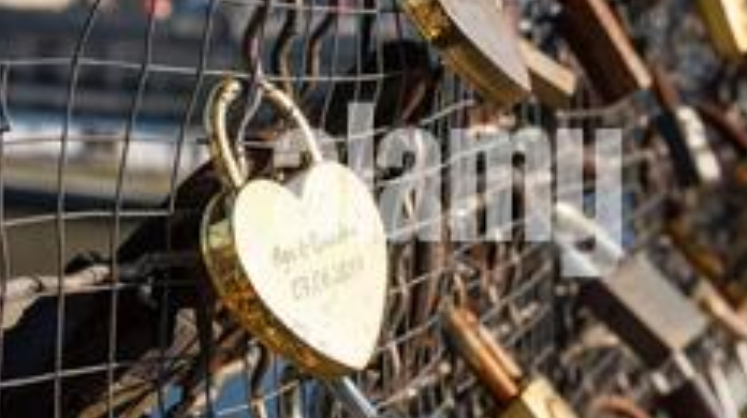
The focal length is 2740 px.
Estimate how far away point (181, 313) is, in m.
0.591
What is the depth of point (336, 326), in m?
0.559
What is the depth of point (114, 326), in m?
0.561
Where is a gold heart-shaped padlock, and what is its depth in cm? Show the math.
Position in the image: (294, 249)
Endpoints: (223, 81), (349, 374)
Size in pixels = sqrt((349 - 223)**2 + (374 - 81)**2) = 319 px
Real size ~ 6.5 cm
Distance = focal length * real size / size in pixels = 2740 * 6.5 / 319 = 55.8 cm
